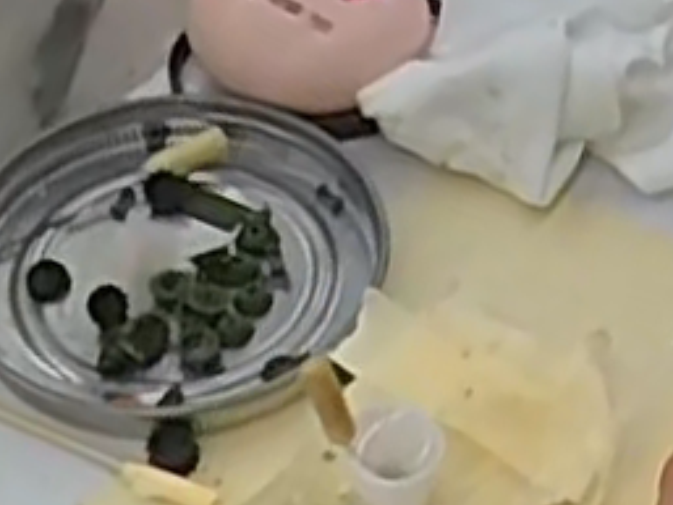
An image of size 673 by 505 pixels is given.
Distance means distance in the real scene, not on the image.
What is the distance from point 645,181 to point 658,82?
20mm

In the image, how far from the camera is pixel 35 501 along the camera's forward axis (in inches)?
10.94

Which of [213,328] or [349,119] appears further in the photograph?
[349,119]

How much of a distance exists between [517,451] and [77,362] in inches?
3.72

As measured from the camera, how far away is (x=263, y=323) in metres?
0.304

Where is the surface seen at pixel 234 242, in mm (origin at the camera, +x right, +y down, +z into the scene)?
(-19, -2, 313)

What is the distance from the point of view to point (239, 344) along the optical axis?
11.88 inches

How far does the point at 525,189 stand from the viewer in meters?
0.318

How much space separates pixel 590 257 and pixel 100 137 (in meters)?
0.102

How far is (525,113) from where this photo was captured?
1.033 feet

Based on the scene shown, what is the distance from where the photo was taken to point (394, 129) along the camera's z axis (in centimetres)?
32.3

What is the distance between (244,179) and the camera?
32.8cm

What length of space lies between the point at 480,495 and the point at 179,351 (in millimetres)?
81

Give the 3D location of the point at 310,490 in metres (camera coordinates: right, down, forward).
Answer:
(-0.004, 0.035, 0.238)

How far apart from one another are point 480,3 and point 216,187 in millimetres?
69

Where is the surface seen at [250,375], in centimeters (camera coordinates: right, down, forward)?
(-1.5, 2.2, 29.3)

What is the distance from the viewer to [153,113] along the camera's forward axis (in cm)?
33.6

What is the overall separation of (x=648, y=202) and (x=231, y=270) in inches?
3.31

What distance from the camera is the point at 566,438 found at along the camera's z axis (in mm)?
241
